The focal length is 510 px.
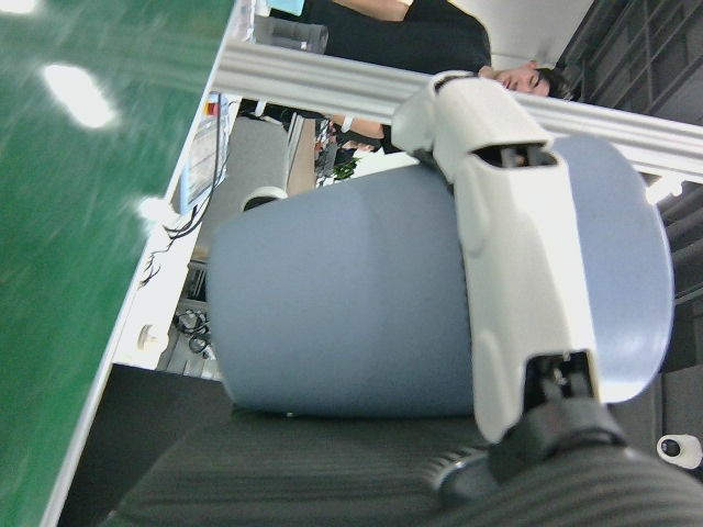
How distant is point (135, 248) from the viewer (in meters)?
0.279

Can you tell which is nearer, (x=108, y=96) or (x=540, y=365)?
(x=540, y=365)

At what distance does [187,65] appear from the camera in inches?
11.98

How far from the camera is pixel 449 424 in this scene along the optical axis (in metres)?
0.111

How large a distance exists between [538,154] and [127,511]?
9.1 centimetres

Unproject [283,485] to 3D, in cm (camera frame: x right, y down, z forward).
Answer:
(-1.1, 3.4, 7.9)

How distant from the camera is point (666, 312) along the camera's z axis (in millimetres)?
100

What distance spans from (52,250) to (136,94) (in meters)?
0.091

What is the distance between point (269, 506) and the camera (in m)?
0.076

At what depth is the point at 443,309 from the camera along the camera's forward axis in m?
0.104

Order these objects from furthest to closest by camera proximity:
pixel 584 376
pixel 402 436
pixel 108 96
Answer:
pixel 108 96, pixel 402 436, pixel 584 376

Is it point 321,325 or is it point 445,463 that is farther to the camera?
point 321,325

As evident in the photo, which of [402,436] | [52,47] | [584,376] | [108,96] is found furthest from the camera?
[108,96]

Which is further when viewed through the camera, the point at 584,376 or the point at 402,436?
the point at 402,436

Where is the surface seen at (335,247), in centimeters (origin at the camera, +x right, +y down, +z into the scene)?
(-0.4, -0.4, 10.8)

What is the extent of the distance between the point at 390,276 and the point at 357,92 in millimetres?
547

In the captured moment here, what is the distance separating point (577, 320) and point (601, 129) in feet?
2.012

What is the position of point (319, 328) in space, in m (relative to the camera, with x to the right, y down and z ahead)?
(-0.007, 0.013, 0.105)

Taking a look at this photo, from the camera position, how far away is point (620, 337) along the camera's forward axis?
0.325ft

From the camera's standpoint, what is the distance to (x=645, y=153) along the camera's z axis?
0.596 m

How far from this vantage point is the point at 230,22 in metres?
0.377

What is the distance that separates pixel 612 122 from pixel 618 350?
1.966ft

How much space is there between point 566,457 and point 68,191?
201 millimetres
